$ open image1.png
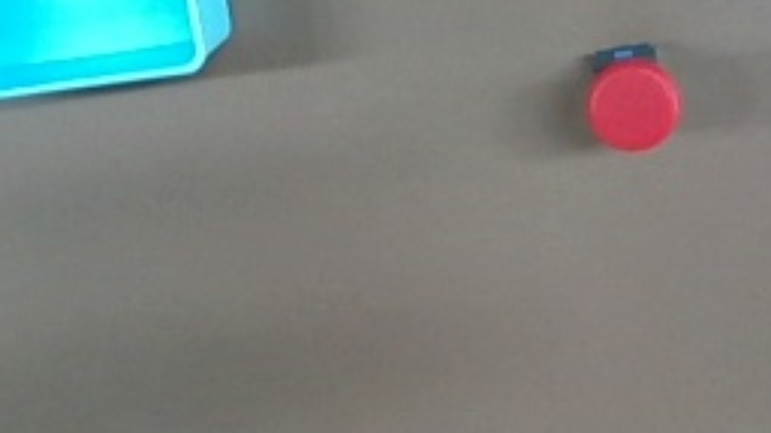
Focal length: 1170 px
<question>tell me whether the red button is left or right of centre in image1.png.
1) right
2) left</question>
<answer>1</answer>
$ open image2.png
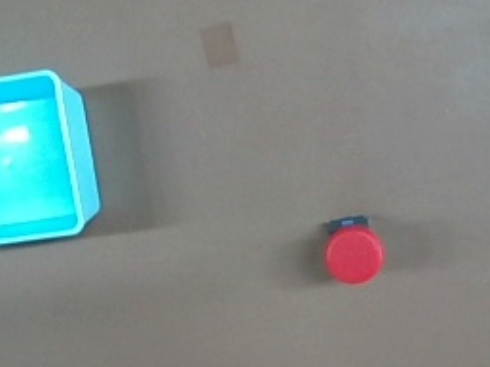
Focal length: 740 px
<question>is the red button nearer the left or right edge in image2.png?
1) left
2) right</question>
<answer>2</answer>
